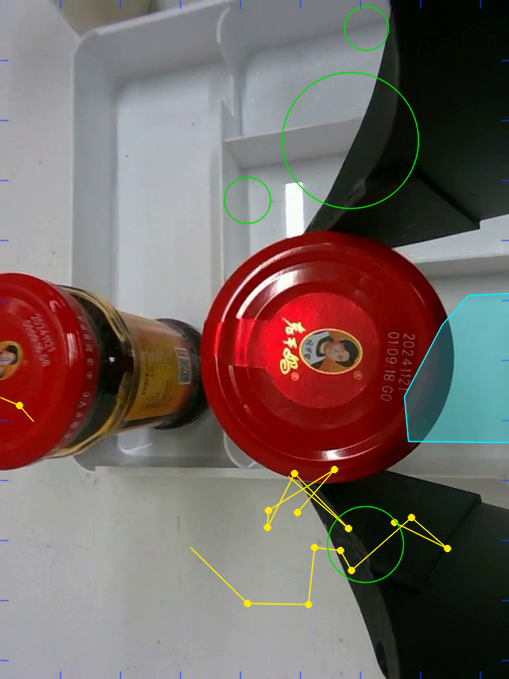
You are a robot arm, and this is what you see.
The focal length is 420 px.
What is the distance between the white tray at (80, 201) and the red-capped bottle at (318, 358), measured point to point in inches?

8.6

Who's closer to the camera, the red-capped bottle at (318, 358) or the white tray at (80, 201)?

red-capped bottle

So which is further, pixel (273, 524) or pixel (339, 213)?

pixel (273, 524)

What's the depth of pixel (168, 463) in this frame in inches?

9.2

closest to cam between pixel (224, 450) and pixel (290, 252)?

pixel (290, 252)

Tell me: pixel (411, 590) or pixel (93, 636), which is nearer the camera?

pixel (411, 590)

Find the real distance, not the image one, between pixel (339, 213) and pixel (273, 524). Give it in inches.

7.9

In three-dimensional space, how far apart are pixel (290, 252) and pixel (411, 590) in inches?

3.1

